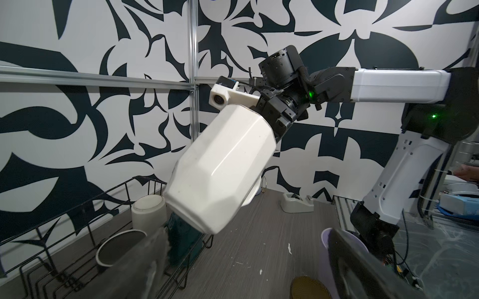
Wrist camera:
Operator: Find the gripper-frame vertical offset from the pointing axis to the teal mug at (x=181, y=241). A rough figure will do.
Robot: 26 cm down
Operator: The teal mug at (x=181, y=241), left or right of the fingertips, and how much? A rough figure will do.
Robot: 14 cm to the left
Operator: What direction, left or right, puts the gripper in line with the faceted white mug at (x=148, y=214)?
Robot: Left
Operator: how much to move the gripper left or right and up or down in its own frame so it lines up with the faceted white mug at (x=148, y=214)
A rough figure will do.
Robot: 25 cm to the left and 26 cm down
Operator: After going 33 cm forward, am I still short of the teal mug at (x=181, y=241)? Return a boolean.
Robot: False
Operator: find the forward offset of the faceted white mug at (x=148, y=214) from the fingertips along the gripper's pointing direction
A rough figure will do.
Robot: 25 cm
